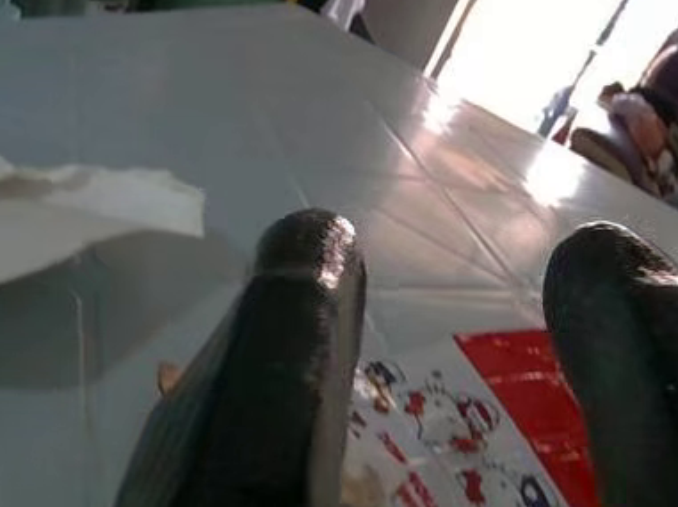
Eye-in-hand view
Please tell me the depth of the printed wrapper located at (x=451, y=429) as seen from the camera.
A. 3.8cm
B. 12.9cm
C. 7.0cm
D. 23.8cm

D

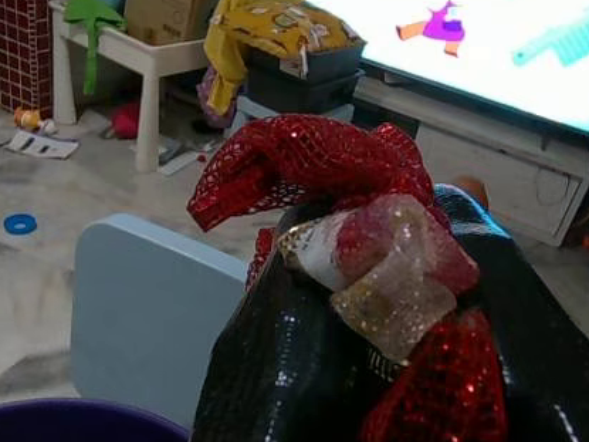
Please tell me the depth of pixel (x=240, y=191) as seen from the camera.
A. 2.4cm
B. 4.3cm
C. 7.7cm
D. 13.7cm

C

